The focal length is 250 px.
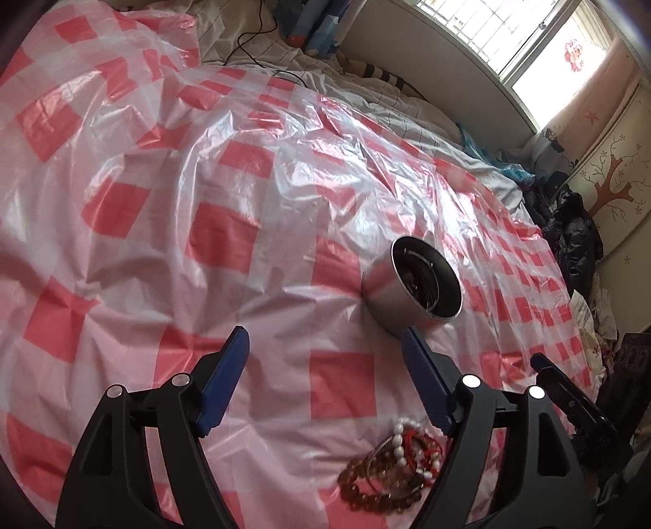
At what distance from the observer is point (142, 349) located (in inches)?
4.85

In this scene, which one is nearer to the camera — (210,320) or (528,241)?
(210,320)

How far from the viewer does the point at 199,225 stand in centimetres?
18.5

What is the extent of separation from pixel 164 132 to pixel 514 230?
0.938 meters

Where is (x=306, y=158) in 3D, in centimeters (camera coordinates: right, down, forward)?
(-2.2, -14.2, 31.3)

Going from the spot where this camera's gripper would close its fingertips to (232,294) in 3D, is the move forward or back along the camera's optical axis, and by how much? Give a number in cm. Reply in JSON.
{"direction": "forward", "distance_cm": 4.8}

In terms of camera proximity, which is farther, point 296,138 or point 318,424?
point 296,138

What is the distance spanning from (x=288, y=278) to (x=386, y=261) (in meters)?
0.087

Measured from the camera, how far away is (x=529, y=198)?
86.3 cm

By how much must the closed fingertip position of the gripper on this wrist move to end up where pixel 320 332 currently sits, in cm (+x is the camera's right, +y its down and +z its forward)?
(-0.2, 1.8, 6.1)

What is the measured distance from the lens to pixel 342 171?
1.126 feet

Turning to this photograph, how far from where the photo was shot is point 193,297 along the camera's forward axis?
0.163m

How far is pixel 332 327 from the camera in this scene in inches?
7.84

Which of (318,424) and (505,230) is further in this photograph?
(505,230)

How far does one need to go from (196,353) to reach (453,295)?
0.244m

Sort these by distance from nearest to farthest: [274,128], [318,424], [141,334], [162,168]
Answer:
1. [141,334]
2. [318,424]
3. [162,168]
4. [274,128]

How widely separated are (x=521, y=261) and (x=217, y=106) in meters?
0.808

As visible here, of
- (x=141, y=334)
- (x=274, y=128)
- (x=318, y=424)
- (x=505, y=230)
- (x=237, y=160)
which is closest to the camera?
(x=141, y=334)

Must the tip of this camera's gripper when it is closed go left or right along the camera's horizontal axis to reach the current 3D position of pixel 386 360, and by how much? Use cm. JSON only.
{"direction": "right", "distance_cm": 5.6}

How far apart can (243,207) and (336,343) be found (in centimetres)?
14.1

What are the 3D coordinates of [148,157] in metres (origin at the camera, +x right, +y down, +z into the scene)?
(-0.173, -0.106, 0.187)

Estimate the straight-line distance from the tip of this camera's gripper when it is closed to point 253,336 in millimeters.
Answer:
65

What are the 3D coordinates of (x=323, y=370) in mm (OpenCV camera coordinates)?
(0, 78, 176)

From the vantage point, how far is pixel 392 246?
0.732 feet

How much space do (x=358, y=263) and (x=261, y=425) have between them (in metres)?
0.175

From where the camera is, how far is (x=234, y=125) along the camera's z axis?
0.262 metres

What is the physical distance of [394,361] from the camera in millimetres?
205
